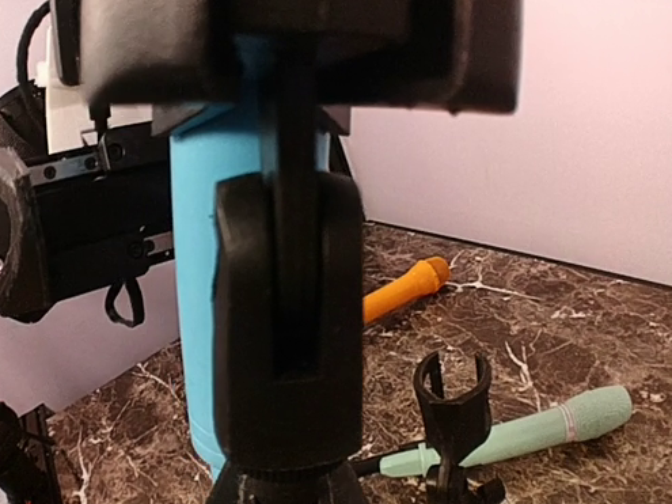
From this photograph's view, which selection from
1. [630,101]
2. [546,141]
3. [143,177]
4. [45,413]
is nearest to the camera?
[143,177]

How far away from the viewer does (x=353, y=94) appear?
0.057 m

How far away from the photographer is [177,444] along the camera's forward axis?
1.722 ft

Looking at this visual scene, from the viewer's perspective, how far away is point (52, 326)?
0.660m

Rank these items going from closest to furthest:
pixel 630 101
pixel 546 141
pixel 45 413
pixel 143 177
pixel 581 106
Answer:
pixel 143 177
pixel 630 101
pixel 581 106
pixel 546 141
pixel 45 413

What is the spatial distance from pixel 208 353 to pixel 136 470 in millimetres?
524

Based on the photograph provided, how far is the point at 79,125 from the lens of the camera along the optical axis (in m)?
0.192

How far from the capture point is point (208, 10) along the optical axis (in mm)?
40

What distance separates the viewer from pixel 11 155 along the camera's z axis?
13.0 centimetres

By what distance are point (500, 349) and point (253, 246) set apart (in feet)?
1.700

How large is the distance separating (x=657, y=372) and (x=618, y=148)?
0.264 meters

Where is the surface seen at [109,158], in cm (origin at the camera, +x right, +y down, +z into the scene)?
(-9.8, -4.0, 18.3)

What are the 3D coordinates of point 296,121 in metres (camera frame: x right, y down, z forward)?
(-0.004, -0.015, 0.052)

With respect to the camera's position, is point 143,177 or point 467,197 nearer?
point 143,177

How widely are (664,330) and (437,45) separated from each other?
21.49 inches

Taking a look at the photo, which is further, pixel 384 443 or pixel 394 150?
pixel 394 150

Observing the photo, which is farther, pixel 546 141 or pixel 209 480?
pixel 546 141

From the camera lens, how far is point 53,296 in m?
0.168

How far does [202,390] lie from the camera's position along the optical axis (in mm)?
94

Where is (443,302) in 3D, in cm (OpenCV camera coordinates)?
(14.9, 7.0, 63.4)

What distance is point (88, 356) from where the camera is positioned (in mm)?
708

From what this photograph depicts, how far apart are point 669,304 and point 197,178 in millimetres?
582

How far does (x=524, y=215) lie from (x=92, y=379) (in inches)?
29.88
